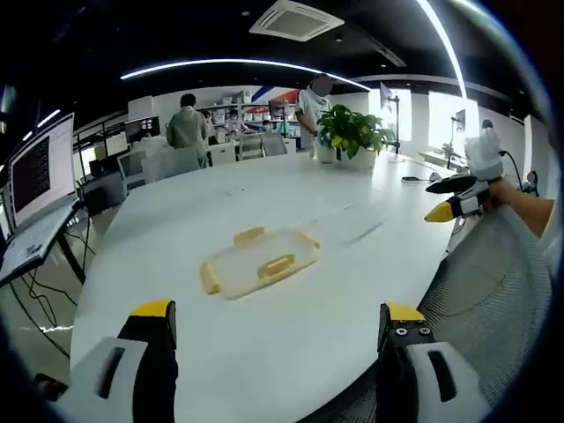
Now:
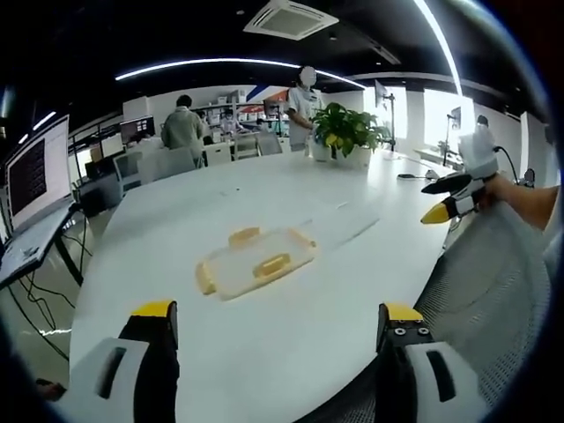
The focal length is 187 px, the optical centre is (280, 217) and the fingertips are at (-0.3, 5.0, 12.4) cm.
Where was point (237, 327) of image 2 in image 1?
[241, 327]
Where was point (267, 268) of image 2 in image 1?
[271, 269]
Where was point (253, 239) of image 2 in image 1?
[258, 238]
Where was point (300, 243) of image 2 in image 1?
[306, 244]
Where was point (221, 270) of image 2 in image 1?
[226, 270]
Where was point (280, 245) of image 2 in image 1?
[285, 246]
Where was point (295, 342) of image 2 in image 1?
[299, 343]
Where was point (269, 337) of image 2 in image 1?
[273, 338]
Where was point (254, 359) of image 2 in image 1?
[257, 359]
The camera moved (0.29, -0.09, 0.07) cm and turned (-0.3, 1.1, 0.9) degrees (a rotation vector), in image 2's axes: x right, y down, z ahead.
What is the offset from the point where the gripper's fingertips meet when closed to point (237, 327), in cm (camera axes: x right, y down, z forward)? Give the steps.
In image 1: (241, 327)
Lens distortion: too large to triangulate
Depth ≈ 19.3 cm
Right of the camera ≈ -5.1 cm
Down from the camera ≈ 13.3 cm
Offset = (right, down, depth) − fingertips = (-5.1, 13.3, 19.3) − (-0.3, 5.0, 12.4) = (-4.8, 8.3, 6.9) cm
Between the fingers? no
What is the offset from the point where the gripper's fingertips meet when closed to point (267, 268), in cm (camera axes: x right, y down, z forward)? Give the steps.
In image 1: (271, 269)
Lens distortion: small
With the camera's turn undone = (271, 269) rotated by (0.3, -1.1, -0.9) degrees = (268, 268)
Disparity in x = 268 − 267 = 1 px, too small to triangulate
Depth ≈ 25.2 cm
Right of the camera ≈ -1.8 cm
Down from the camera ≈ 7.1 cm
Offset = (right, down, depth) − fingertips = (-1.8, 7.1, 25.2) − (-0.3, 5.0, 12.4) = (-1.5, 2.1, 12.8) cm
Between the fingers? no
